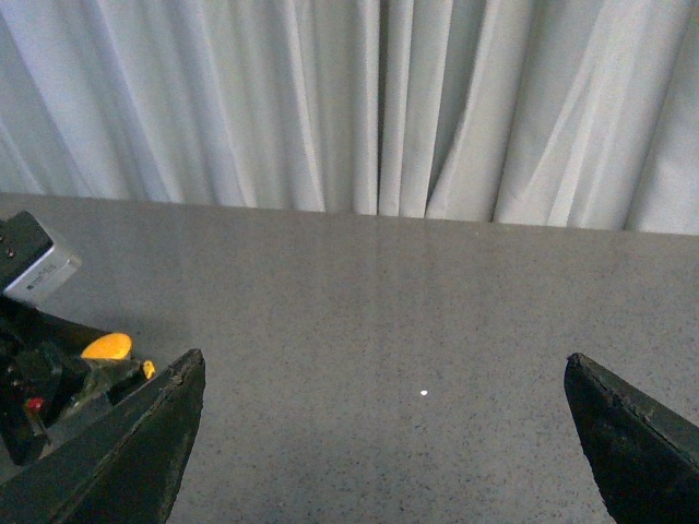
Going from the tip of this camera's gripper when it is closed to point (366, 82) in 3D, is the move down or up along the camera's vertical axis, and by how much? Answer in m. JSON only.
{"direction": "up", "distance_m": 0.260}

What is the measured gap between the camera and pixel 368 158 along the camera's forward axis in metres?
0.629

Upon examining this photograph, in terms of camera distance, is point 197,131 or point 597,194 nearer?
point 597,194

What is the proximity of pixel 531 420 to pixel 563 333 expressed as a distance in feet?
0.406

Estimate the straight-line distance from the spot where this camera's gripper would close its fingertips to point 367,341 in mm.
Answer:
345

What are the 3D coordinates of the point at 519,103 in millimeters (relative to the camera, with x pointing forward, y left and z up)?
(543, -213, 206)

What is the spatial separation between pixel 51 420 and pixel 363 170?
0.491 m

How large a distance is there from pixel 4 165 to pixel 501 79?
857 millimetres

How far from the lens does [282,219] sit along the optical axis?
0.691m

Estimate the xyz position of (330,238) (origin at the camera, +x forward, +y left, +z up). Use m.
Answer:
(0.631, 0.028, 0.041)

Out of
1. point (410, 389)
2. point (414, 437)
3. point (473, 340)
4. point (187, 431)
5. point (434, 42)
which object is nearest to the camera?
point (187, 431)

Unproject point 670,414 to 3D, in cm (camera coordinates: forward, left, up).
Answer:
(7.7, -5.7, -2.6)

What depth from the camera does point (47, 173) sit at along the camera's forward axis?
31.03 inches

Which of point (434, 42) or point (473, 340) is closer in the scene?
point (473, 340)

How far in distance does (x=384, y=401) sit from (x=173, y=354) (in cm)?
21.7

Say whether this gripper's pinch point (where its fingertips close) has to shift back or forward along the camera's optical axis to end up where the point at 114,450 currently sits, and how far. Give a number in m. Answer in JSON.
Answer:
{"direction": "back", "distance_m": 0.033}

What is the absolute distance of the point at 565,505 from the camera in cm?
29.2

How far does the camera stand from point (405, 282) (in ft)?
1.735

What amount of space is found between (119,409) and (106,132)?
800 mm

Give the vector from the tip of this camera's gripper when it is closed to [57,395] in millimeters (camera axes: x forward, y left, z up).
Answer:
(160, 185, -55)

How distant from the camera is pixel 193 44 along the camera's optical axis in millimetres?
590

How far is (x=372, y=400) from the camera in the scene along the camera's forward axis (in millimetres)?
376

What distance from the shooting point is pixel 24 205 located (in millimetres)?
762

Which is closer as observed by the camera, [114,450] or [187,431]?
[114,450]

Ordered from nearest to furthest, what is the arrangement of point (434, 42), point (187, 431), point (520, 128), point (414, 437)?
point (187, 431) < point (414, 437) < point (434, 42) < point (520, 128)

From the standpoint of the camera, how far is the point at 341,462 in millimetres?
326

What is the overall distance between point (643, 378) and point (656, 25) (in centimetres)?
38.6
